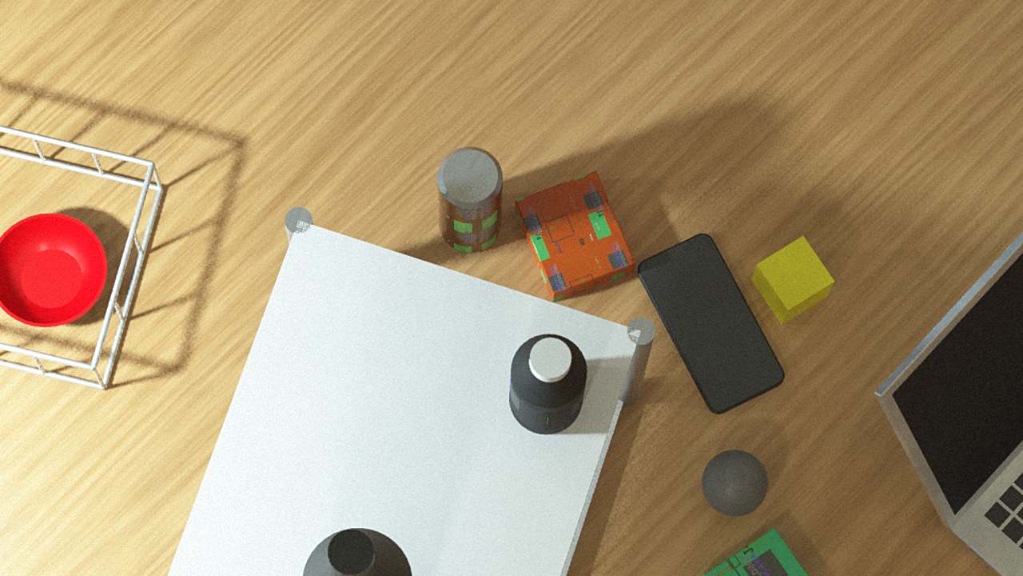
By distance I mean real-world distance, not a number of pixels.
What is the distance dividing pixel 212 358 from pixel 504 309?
318 millimetres

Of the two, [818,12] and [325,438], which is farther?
[818,12]

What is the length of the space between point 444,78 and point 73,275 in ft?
1.19

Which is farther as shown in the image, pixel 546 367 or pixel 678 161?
pixel 678 161

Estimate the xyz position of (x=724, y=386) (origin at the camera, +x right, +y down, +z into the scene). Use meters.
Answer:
(0.179, 0.083, 2.375)

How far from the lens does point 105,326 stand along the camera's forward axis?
7.592 feet

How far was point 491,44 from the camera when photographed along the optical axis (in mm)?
2463

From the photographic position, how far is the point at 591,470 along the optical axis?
2.15 metres

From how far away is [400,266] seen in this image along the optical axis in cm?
219.5

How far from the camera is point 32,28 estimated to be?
2.46m

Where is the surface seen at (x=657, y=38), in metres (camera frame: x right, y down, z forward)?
(0.127, -0.217, 2.467)

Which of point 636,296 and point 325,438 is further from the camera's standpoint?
point 636,296

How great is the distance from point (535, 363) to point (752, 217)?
0.44 metres

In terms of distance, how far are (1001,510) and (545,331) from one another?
440 mm

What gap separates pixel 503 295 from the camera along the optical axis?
7.186 ft

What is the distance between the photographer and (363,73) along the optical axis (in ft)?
8.05

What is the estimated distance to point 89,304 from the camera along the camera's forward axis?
236.4 centimetres
